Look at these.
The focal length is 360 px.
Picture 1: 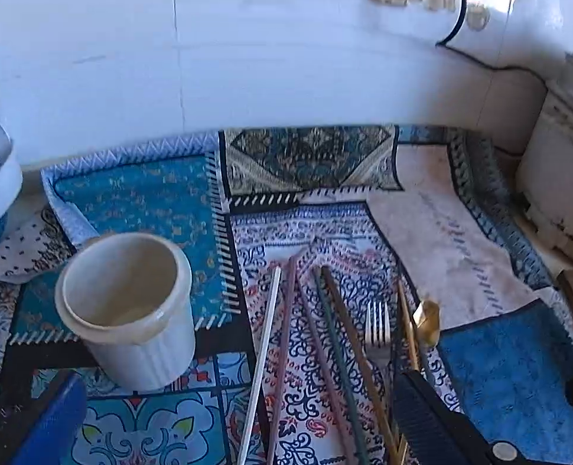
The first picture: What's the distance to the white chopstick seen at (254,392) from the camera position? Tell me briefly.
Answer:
About 254 mm from the camera.
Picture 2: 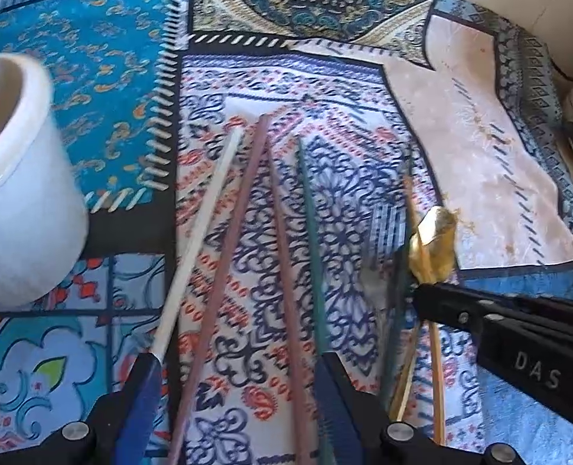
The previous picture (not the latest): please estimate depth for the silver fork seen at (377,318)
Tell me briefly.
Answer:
Roughly 321 mm from the viewpoint.
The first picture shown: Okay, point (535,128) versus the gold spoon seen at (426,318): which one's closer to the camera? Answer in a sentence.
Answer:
It looks like the gold spoon seen at (426,318) is nearer.
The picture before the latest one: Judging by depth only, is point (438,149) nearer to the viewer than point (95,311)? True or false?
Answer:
false
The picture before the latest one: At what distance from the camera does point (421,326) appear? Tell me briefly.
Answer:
Estimated at 310 mm.
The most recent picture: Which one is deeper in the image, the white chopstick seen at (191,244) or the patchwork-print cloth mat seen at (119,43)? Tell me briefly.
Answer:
Farther: the patchwork-print cloth mat
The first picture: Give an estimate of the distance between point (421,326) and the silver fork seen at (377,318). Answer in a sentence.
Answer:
It comes to 42 mm.
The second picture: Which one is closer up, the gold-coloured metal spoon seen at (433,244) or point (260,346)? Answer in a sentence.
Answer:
The nearer one is point (260,346).
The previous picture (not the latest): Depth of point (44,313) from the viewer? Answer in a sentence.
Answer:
I'd say 283 mm.
